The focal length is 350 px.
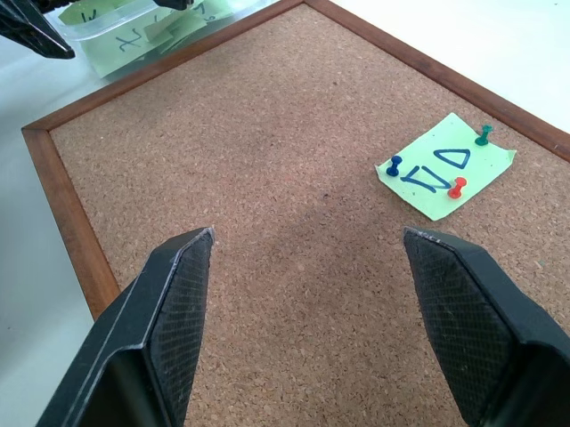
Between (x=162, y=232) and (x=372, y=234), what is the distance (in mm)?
126

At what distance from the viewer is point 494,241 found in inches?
7.42

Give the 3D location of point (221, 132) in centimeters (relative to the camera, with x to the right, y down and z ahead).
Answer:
(-4.3, -6.0, 25.8)

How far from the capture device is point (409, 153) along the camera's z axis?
0.23m

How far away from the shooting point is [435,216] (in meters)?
0.20

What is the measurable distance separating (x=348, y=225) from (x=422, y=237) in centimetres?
11.1

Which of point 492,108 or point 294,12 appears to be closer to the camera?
point 492,108

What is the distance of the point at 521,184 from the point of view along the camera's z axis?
0.20 metres

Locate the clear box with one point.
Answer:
(134,27)

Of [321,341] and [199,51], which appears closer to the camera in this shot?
[321,341]

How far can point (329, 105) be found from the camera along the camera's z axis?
26.1 cm

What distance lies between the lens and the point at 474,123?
23.5 cm

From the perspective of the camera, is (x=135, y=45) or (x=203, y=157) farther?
(x=135, y=45)

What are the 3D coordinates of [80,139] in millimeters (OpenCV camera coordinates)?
(-156, -59, 272)

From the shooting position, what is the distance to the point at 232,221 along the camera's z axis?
21.5 centimetres

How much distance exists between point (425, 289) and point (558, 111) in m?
0.23

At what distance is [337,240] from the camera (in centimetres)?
20.0

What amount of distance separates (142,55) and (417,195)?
0.922 feet
